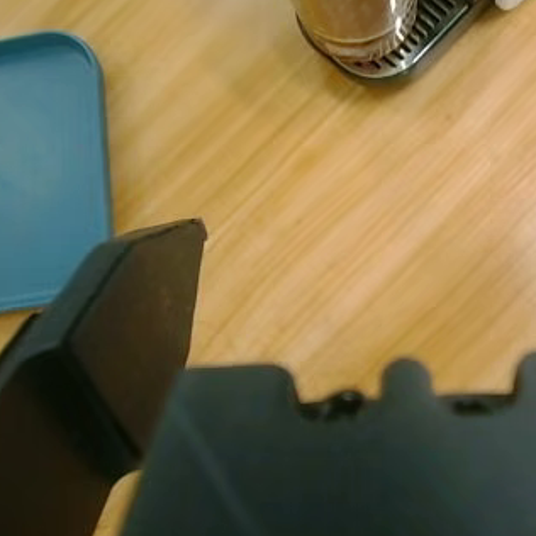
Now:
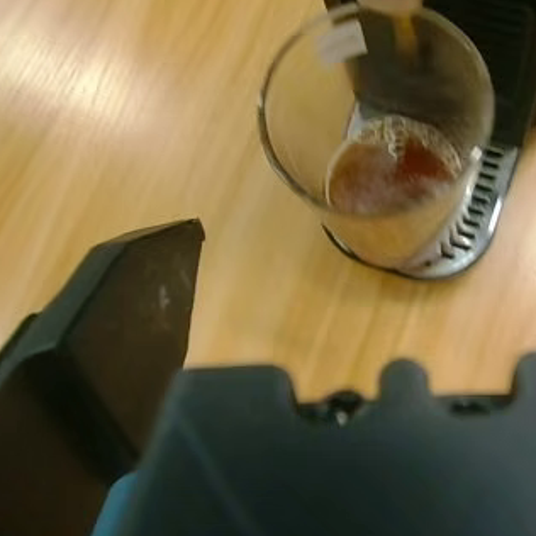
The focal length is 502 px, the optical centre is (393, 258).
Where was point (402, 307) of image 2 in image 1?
[334, 102]
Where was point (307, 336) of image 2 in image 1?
[256, 95]
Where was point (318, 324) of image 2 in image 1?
[267, 90]
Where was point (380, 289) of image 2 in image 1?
[324, 83]
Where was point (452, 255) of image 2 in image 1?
[378, 66]
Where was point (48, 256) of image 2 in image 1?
out of view
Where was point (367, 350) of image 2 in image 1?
[294, 122]
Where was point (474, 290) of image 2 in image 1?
[392, 111]
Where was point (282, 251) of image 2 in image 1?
[264, 26]
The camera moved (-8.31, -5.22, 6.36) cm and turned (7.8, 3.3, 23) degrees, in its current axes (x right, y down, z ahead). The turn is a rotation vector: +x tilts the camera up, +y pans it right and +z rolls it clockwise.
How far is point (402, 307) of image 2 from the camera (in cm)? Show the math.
Same point in image 1: (334, 102)
Lens distortion: small
Without the rotation = (334, 102) rotated by (-7.8, -3.3, -23) degrees = (265, 211)
Parallax in x = 265 - 402 = -137 px
Pixels from centre = 265 - 393 = -128 px
Depth = (focal length · move right - pixels from centre · move ahead) / parallax = (502 · (-8.31) - (-128) · 6.36) / (-137) = (-4171.62 - (-814.08)) / (-137) = -3357.54 / (-137) = 24.5 cm
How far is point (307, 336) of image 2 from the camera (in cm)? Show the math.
Same point in image 1: (256, 95)
Lens distortion: small
Without the rotation = (256, 95) rotated by (-7.8, -3.3, -23) degrees = (190, 234)
Parallax in x = 190 - 307 = -117 px
Pixels from centre = 190 - 393 = -203 px
Depth = (focal length · move right - pixels from centre · move ahead) / parallax = (502 · (-8.31) - (-203) · 6.36) / (-117) = (-4171.62 - (-1291.08)) / (-117) = -2880.54 / (-117) = 24.6 cm
